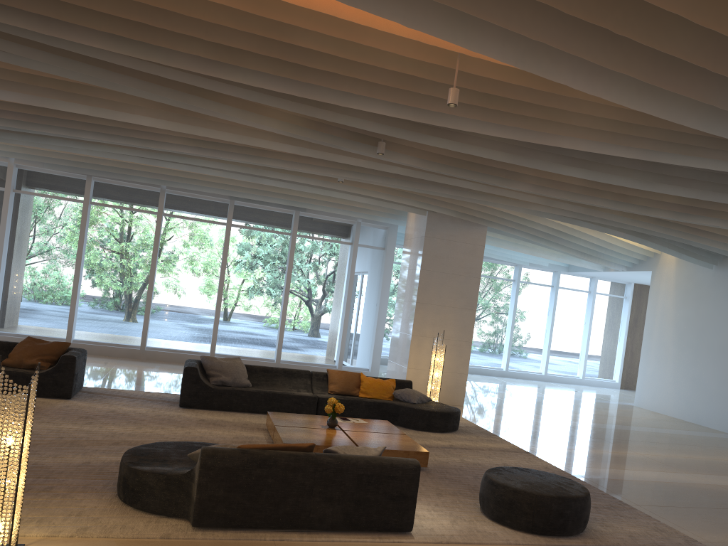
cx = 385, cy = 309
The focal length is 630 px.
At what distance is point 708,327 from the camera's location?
14.2 metres

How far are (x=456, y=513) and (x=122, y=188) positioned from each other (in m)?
10.3

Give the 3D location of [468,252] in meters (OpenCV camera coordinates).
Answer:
(1.58, -1.09, 12.10)

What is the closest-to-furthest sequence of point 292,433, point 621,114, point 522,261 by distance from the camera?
point 621,114 → point 292,433 → point 522,261

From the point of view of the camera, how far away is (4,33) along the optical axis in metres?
5.37

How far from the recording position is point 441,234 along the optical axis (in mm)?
11932

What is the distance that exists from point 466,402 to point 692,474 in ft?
15.9

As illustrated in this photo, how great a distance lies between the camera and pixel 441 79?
5490mm

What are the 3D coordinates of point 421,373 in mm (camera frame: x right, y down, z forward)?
(670, 1216, 11943)

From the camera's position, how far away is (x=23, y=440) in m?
3.66

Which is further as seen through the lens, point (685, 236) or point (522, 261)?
point (522, 261)

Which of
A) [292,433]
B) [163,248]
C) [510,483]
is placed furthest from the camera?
[163,248]

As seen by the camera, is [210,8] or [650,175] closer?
[210,8]

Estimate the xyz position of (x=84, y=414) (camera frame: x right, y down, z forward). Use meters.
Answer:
(-3.57, 1.24, 7.46)

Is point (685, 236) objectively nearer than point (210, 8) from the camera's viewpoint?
No

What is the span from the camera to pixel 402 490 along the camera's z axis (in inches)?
191

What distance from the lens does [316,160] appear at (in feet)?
29.1

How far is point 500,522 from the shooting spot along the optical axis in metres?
5.42

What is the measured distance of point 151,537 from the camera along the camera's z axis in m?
4.25

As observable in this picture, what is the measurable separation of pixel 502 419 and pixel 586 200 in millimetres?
4362

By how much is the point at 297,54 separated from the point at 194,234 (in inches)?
340

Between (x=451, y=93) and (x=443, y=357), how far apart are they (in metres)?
6.20

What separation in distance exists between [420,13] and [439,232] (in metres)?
8.01
